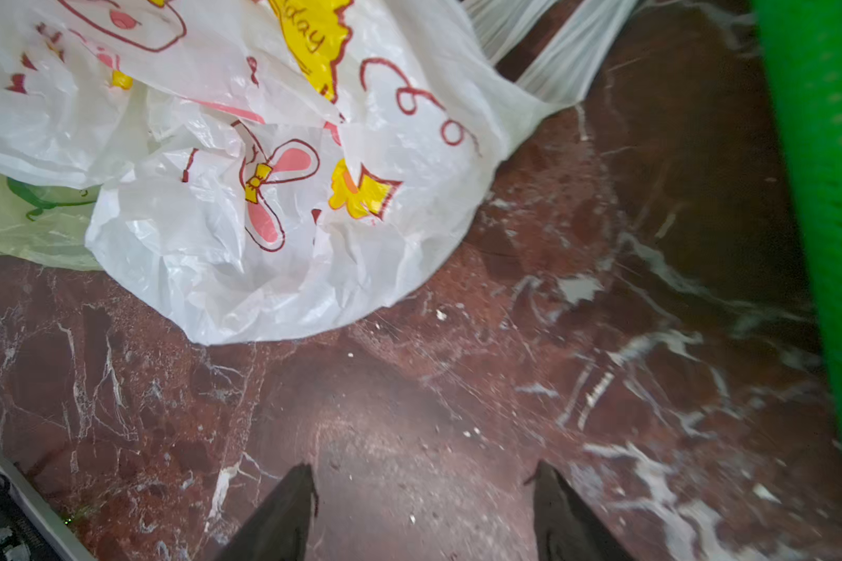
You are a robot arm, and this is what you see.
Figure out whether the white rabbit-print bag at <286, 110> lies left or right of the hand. Left.
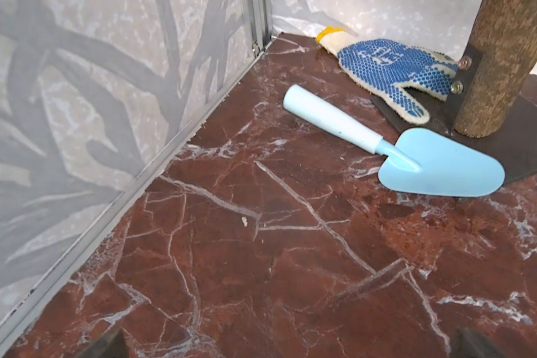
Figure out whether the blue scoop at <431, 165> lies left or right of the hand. Right.
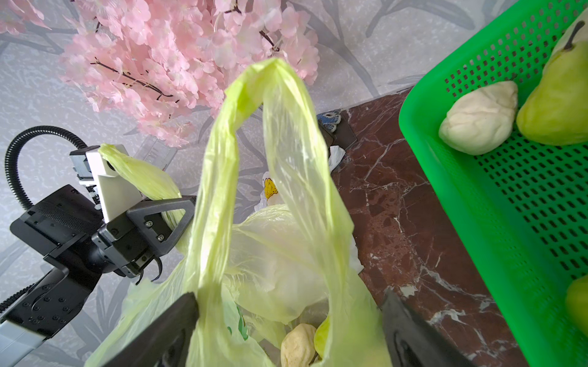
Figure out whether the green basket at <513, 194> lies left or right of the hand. Right.
